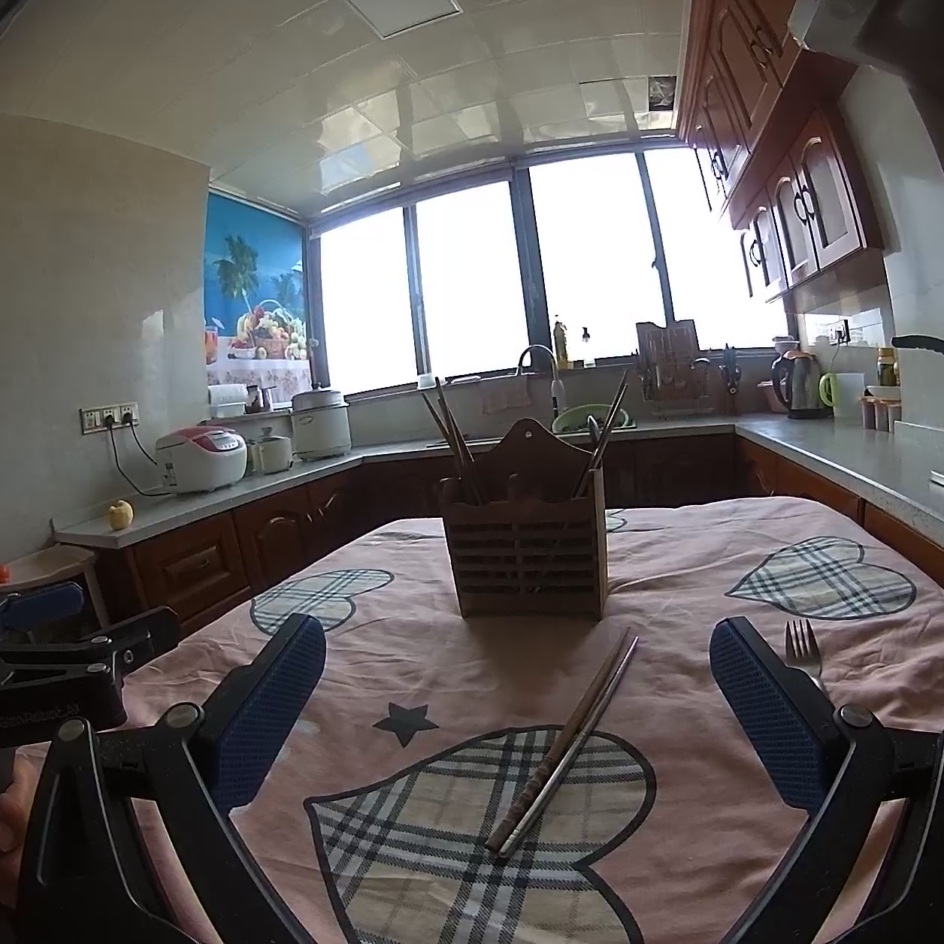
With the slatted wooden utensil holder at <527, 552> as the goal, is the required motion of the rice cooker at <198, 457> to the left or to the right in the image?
right

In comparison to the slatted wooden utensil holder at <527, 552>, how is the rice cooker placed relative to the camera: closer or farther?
farther

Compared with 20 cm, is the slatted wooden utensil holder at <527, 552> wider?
nope

